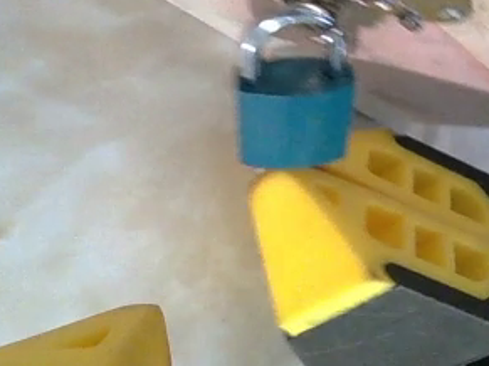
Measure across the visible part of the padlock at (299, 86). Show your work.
Real size ≈ 2.4 cm
Edge pixels: (239, 86), (353, 86)
Size in the image = 353 − 239 = 114 px
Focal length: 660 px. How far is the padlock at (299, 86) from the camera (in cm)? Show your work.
Distance = focal length × real size / size in the image = 660 × 2.4 / 114 = 13.9 cm
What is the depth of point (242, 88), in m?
0.139
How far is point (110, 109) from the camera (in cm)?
15.2
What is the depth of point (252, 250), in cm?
19.4
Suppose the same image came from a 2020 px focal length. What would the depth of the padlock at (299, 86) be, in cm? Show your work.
Distance = focal length × real size / size in the image = 2020 × 2.4 / 114 = 42.5 cm
